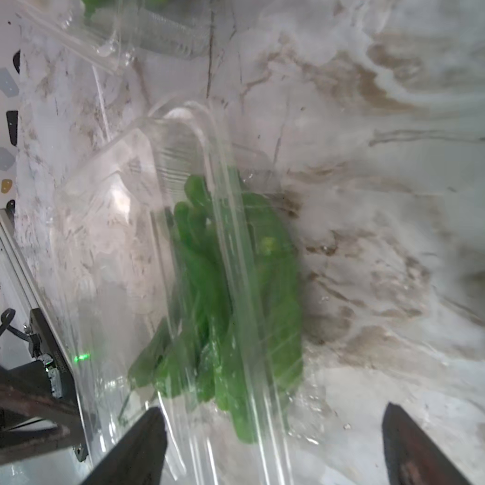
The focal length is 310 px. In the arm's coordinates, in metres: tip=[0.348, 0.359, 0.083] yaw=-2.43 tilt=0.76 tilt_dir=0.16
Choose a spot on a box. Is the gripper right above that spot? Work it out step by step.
Box: at (114, 218)
Going straight down, the gripper lands at: (362, 353)
Error right in the picture ≈ -0.229 m
Error up in the picture ≈ 0.054 m
Picture right, in the arm's axes = (cos(yaw), sin(yaw)) = (cos(-2.43), sin(-2.43)) = (-0.757, -0.653)
Picture up, in the arm's axes = (-sin(yaw), cos(yaw)) = (0.653, -0.757)
Move = error right × picture right + error up × picture up = -0.229 × (-0.757, -0.653) + 0.054 × (0.653, -0.757) = (0.209, 0.109) m
Goal = tip + move = (0.348, 0.359) + (0.209, 0.109) = (0.557, 0.468) m
Distance to move = √(0.209² + 0.109²) = 0.236 m
Lined up (within 0.02 m)? 0.236 ≥ 0.02, so no
